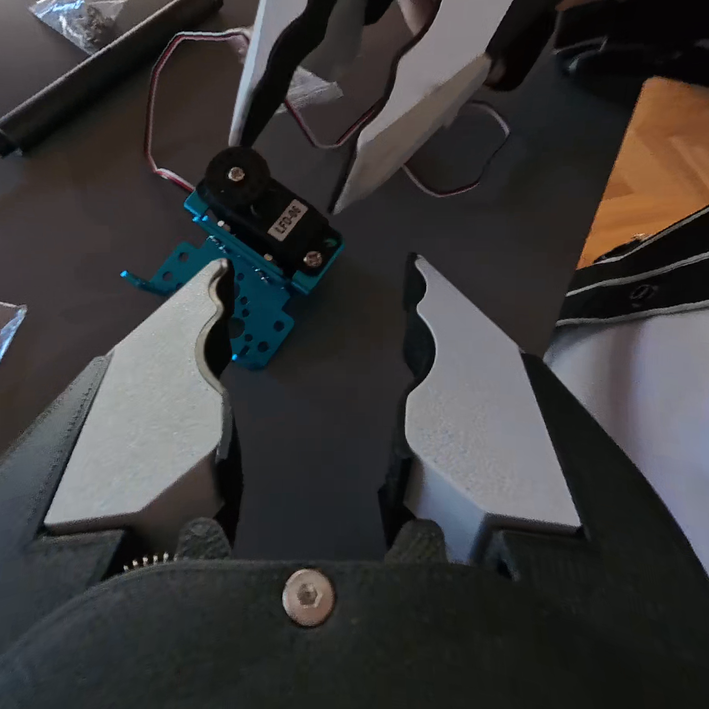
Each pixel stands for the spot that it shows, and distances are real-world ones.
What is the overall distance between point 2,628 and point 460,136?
0.827 ft

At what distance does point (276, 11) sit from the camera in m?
0.123

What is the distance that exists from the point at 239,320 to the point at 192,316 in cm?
6.6

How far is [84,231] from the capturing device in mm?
175

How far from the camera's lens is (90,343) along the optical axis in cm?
16.1

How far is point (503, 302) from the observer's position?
19.5 centimetres

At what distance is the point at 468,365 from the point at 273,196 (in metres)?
0.088

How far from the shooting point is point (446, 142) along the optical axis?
0.733 ft

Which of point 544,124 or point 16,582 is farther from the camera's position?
point 544,124

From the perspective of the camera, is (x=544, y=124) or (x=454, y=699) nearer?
(x=454, y=699)

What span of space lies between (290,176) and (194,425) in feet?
0.527

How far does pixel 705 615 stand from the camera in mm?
60

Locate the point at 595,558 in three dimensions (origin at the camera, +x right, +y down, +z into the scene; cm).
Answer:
(3.2, 2.6, 6.4)

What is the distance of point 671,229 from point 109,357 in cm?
26.0

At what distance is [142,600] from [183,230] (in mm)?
164

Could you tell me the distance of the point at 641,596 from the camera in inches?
2.40

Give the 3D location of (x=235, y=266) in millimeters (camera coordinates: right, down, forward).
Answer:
(-49, -37, 167)

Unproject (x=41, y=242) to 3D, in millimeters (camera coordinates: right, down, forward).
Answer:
(-136, -50, 170)

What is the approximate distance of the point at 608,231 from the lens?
1.605m

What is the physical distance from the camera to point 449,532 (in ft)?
0.241
